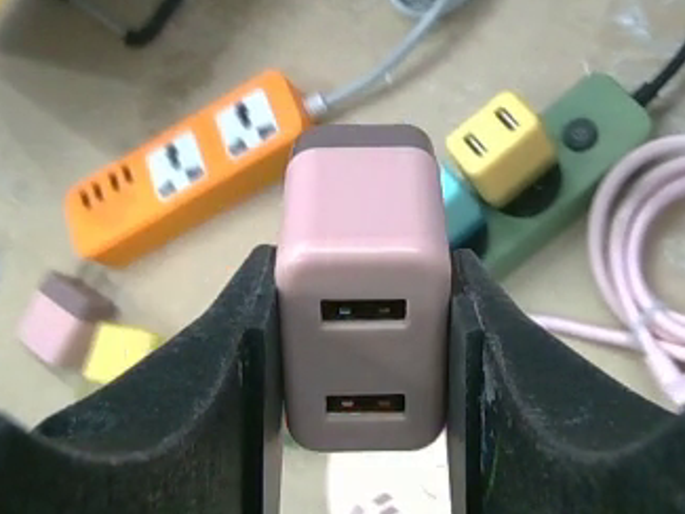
In this image, the depth of point x=241, y=382 is roughly 9 cm.
Point x=287, y=70 sits deeper in the scene than point x=449, y=380, by 38 cm.
Of point x=485, y=321 and point x=374, y=133, the camera is farther from point x=374, y=133.
The camera sees point x=291, y=232 at a depth of 13 cm.
The range from the camera to point x=538, y=428 is 7 cm.
